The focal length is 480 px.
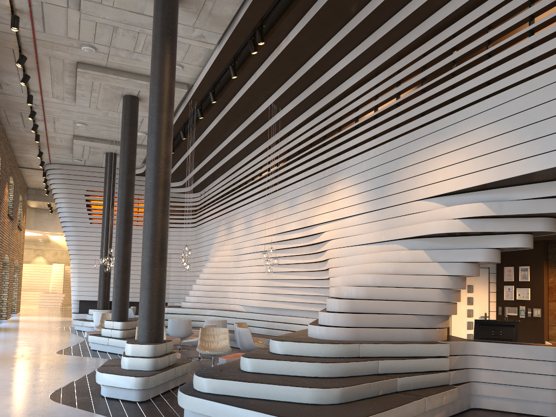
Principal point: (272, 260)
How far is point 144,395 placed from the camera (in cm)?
631

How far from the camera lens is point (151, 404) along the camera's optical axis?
6211 mm

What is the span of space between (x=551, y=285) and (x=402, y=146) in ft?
11.9

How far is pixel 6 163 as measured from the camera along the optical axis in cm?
1555

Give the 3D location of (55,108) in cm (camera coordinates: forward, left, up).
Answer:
(1269, 574, 401)

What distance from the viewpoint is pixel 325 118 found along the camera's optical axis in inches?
384

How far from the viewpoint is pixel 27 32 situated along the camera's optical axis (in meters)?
8.85

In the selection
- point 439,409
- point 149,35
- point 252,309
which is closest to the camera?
point 439,409

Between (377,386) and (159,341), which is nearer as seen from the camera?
(377,386)

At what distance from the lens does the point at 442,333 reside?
6558 mm

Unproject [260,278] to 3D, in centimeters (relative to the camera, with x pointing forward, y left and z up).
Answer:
(1247, 31, -48)

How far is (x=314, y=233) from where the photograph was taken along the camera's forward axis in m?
9.80

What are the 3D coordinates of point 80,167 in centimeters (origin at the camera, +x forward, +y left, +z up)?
(1863, 746, 361)

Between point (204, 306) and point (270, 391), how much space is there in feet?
31.6

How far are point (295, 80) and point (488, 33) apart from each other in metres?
4.12

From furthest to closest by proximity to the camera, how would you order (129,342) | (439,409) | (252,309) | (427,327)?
(252,309) → (129,342) → (427,327) → (439,409)

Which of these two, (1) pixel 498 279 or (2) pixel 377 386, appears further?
(1) pixel 498 279

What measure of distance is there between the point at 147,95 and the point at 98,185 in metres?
8.60

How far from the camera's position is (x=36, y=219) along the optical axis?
1162 inches

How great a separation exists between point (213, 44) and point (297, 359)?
6.21 metres

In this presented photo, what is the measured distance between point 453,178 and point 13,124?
1299cm

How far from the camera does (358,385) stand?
5131mm
